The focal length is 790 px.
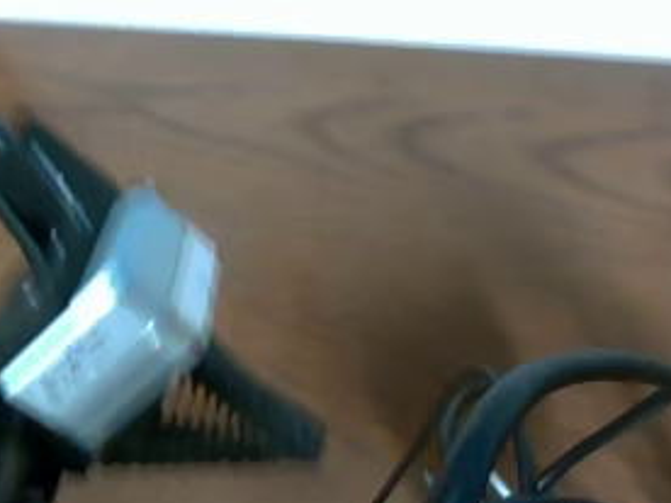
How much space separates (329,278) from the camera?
54.4cm

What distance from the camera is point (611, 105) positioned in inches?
22.11

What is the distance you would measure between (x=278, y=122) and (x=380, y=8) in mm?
124

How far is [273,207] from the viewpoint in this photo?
1.982 feet

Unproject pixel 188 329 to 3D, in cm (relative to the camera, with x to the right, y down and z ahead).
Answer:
(-3.1, 1.7, 17.2)

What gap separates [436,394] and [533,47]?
0.987 ft

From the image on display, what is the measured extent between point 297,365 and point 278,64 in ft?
1.039

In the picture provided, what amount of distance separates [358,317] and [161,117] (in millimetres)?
307

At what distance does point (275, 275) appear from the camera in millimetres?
561

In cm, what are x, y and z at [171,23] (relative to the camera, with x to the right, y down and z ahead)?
(-15.8, -22.1, 79.6)

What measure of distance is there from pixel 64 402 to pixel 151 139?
0.549 metres

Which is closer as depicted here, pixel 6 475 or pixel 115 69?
pixel 6 475

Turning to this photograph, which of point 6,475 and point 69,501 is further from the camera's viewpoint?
point 69,501

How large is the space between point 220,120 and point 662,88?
35.6 cm

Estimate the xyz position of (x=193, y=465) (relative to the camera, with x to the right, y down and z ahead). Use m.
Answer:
(-0.050, 0.076, 0.278)

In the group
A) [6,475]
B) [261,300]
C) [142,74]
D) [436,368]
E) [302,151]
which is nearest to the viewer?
[6,475]

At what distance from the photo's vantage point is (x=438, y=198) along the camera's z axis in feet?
1.833

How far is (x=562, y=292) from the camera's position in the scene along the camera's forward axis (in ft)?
1.569

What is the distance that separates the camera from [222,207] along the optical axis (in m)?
0.621

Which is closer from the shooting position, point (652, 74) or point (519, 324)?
point (519, 324)

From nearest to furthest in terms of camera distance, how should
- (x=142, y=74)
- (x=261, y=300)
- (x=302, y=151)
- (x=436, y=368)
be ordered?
(x=436, y=368) < (x=261, y=300) < (x=302, y=151) < (x=142, y=74)

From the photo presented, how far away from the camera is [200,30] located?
0.787 m

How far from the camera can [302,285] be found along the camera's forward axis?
0.548 meters
